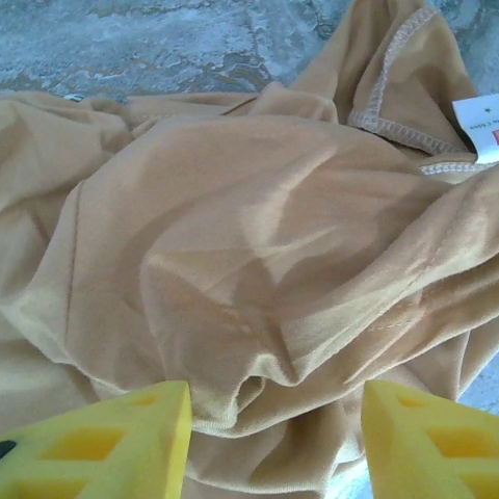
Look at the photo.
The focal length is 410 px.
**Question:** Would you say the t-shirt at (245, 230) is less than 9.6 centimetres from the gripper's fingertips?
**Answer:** Yes.

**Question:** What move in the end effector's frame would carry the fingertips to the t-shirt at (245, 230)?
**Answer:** Left by 0.8 centimetres, up by 2.8 centimetres, forward by 3.5 centimetres.

